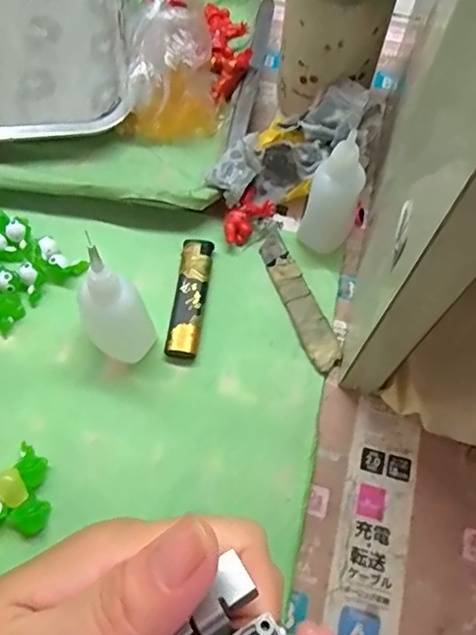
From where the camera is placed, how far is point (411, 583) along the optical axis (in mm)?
290

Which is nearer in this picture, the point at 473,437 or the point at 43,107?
the point at 473,437

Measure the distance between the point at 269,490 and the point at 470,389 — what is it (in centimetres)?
12.7

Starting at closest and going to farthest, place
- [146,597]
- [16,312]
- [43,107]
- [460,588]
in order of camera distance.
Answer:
[146,597]
[460,588]
[16,312]
[43,107]

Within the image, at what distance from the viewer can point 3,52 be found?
1.396 ft

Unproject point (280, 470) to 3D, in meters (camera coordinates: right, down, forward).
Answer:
(0.023, 0.084, 0.308)

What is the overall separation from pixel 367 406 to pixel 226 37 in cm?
31.2

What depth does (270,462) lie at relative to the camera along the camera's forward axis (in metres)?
0.31

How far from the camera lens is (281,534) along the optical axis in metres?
0.29

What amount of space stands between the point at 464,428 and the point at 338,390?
2.75 inches

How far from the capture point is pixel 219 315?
13.65 inches

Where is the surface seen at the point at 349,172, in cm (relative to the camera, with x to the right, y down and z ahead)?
(6.3, -8.3, 31.6)

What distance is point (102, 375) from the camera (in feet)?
1.08

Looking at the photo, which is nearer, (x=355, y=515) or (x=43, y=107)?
(x=355, y=515)

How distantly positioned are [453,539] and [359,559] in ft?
0.17

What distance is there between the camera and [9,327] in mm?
337

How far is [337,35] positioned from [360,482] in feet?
0.87

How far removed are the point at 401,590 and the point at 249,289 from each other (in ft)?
0.61

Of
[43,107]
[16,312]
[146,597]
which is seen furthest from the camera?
[43,107]

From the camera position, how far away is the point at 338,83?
36.9cm

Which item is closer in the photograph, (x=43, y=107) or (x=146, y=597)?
(x=146, y=597)

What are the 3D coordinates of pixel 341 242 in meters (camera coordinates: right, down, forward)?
(0.068, -0.050, 0.369)

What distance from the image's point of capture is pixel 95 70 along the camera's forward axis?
421mm
